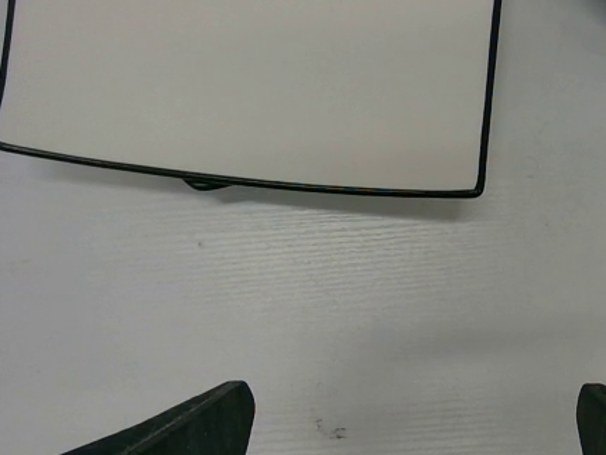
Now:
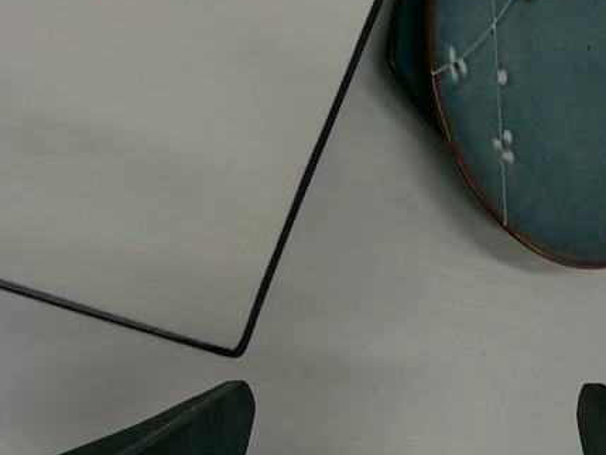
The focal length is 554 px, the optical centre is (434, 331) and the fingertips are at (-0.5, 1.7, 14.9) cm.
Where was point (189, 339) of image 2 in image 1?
[424, 192]
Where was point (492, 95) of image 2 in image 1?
out of view
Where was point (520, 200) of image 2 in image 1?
out of view
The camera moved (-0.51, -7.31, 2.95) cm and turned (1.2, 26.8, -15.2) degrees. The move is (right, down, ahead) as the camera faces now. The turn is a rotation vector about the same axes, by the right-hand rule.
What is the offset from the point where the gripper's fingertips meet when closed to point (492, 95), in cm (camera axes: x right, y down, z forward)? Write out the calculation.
In image 1: out of view, so can't triangulate
Depth by eye ≈ 27.7 cm
Right of the camera = (x - centre x) · depth / focal length = (492 - 434) · 27.7 / 554 = 2.9 cm
Down from the camera = (y - centre y) · depth / focal length = (95 - 331) · 27.7 / 554 = -11.8 cm
From the fingertips = (right, down, depth) - fingertips = (2.9, -11.8, 27.7) - (-0.5, 1.7, 14.9) = (3.4, -13.5, 12.8) cm
Is that point where the fingertips would close? no
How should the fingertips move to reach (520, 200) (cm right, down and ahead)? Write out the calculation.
In image 1: out of view, so can't triangulate
Depth by eye ≈ 28.7 cm
Right of the camera = (x - centre x) · depth / focal length = (520 - 434) · 28.7 / 554 = 4.5 cm
Down from the camera = (y - centre y) · depth / focal length = (200 - 331) · 28.7 / 554 = -6.8 cm
From the fingertips = (right, down, depth) - fingertips = (4.5, -6.8, 28.7) - (-0.5, 1.7, 14.9) = (5.0, -8.5, 13.8) cm
Is that point where the fingertips would close? no
